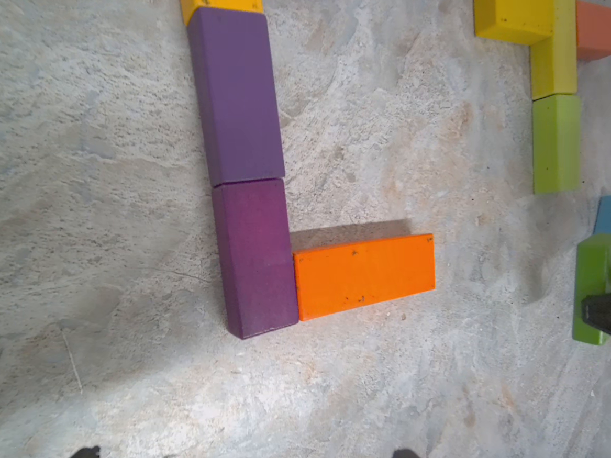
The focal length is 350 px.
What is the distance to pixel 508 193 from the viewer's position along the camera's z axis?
261mm

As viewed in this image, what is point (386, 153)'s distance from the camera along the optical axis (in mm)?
199

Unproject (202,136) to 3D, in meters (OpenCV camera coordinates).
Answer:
(-0.042, -0.035, 0.141)

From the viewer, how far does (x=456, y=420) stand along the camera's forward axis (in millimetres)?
230

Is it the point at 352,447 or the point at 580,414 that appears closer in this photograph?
the point at 352,447

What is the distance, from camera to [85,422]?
0.364ft

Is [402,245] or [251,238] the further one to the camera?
[402,245]

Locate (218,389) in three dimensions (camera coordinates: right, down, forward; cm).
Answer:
(-3.8, 6.4, 14.0)

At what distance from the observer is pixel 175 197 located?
13.3cm

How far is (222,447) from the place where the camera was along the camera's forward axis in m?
0.141

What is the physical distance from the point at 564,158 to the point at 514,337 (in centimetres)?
11.7

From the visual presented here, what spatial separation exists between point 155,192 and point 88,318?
0.163 ft

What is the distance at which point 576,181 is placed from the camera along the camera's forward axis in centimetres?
27.9

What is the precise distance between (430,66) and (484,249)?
0.110 m

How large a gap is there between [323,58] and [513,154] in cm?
15.8

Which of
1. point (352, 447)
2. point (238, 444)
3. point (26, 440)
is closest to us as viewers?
point (26, 440)

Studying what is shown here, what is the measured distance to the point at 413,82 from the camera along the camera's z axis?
0.211m

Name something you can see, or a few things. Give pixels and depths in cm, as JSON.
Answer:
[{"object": "purple block", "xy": [257, 259], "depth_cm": 13.8}]
